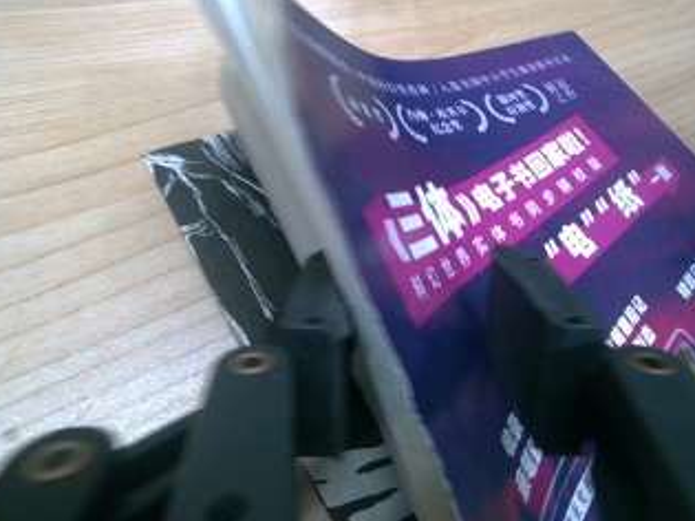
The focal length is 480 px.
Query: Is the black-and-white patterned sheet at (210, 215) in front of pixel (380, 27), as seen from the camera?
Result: yep
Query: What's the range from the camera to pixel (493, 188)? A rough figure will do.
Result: approximately 14 cm
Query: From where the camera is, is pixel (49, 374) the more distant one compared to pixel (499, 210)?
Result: nope
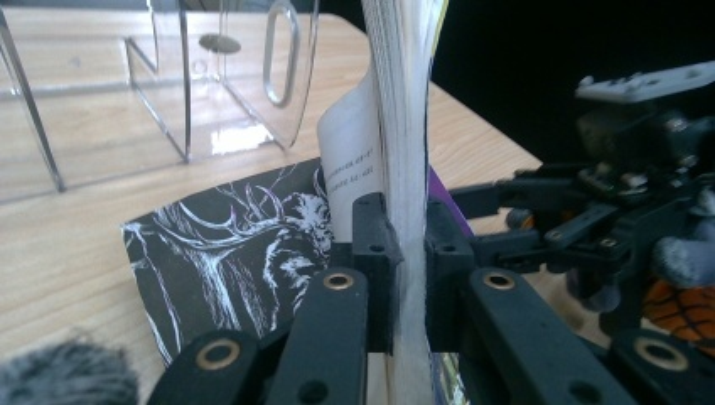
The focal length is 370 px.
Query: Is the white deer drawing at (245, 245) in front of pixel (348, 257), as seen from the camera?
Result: nope
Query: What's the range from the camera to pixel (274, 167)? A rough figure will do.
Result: approximately 30 cm
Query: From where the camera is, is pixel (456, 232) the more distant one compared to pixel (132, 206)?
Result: nope
